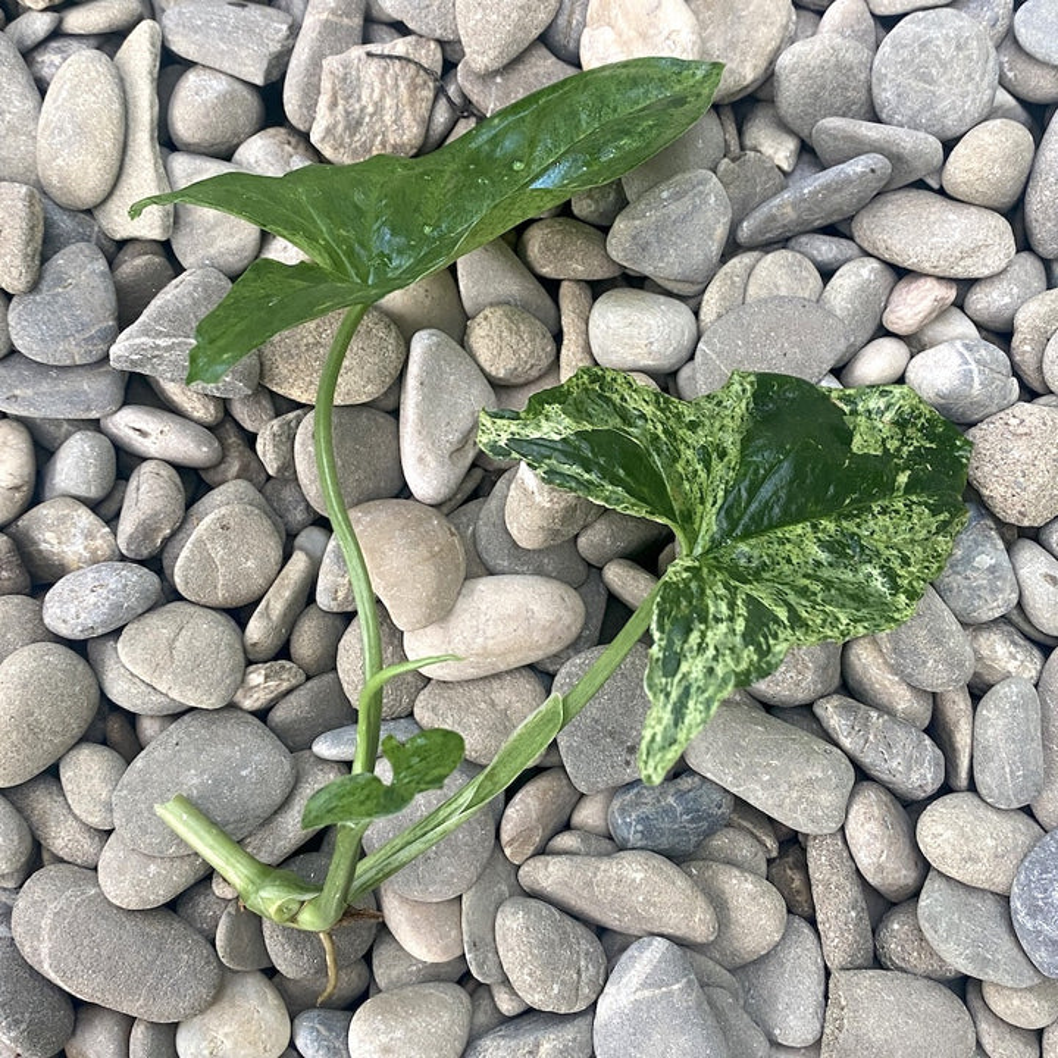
The smooth river stone at [113, 948] — real length in m? Number only.
0.059

size check: the pebble at [137, 143] or the vine stem at [368, 628], which wins?
vine stem

How much length does the mottled leaf at [450, 187] have in m? Number only.
0.155

Which is nearer to us in this shot, the vine stem at [368, 628] or the pebble at [137, 143]?
vine stem

Looking at this photo, what's the depth of the smooth river stone at [113, 948] in m? Number only.
0.387

